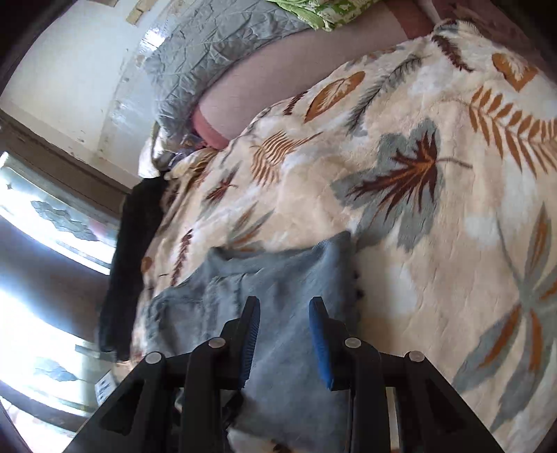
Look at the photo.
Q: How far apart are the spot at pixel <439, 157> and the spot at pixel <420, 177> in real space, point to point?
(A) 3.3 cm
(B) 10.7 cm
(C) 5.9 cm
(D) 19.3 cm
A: A
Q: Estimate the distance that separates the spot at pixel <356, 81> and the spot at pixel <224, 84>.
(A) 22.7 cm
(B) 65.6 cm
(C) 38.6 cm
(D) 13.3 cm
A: C
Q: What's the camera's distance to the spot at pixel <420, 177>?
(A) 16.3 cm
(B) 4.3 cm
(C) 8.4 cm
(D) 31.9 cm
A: A
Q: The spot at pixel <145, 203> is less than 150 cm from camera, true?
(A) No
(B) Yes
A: B
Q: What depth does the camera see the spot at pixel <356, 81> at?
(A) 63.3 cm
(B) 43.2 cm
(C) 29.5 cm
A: C
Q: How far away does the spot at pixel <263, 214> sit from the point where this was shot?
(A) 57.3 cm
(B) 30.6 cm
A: B
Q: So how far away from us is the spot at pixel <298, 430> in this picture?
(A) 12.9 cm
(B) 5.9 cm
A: A
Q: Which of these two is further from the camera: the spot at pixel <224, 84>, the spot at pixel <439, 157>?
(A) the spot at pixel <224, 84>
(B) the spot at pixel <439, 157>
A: A
